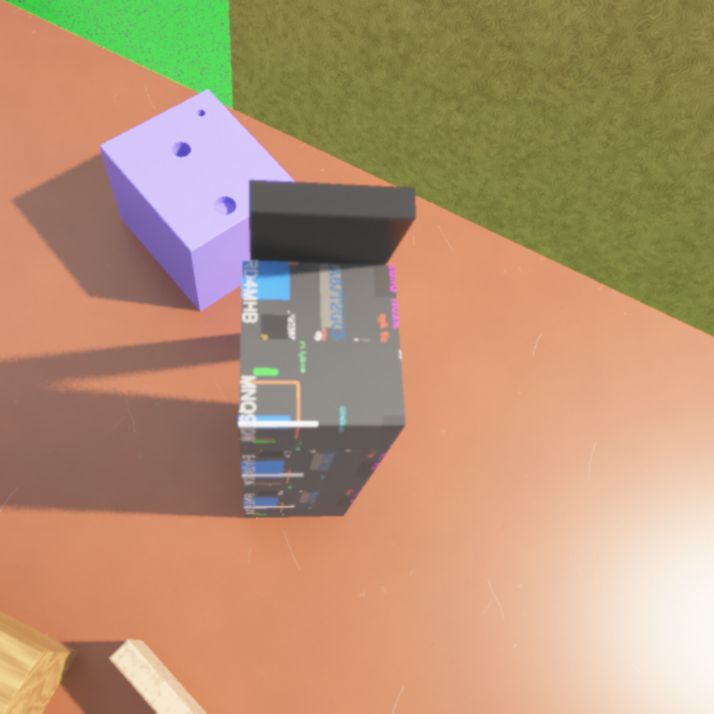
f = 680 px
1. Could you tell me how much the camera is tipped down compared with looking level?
~66 deg
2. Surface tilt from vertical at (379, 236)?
~14 deg
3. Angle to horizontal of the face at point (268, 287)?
~0 deg
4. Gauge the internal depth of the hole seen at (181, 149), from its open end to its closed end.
~0.9 cm
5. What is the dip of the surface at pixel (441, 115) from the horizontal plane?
~90 deg
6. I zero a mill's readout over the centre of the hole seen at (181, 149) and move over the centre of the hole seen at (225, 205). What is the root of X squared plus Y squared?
~3.7 cm
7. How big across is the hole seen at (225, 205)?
~1.0 cm
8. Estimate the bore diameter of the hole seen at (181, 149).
~0.9 cm
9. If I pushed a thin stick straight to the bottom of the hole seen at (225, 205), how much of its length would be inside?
~0.5 cm
